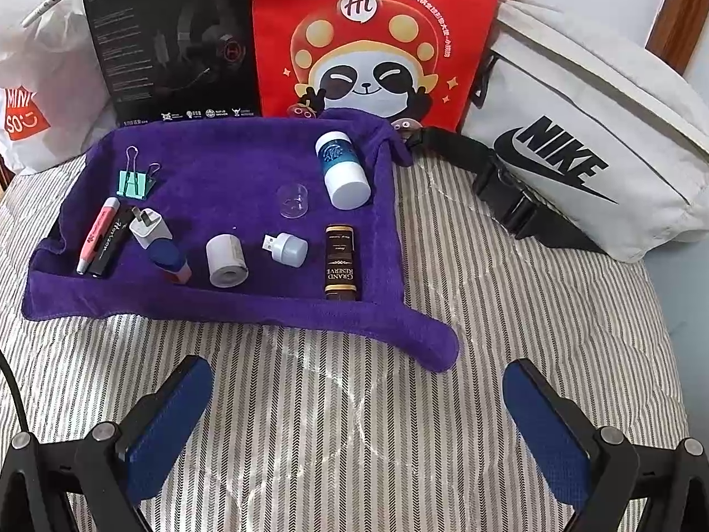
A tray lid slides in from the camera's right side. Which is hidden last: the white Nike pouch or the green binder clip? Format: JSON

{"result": "the green binder clip"}

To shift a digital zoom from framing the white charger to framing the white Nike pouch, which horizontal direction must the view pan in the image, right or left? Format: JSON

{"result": "right"}

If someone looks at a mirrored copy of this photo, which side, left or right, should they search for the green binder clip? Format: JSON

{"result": "right"}

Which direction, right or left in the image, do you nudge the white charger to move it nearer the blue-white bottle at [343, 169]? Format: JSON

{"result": "right"}

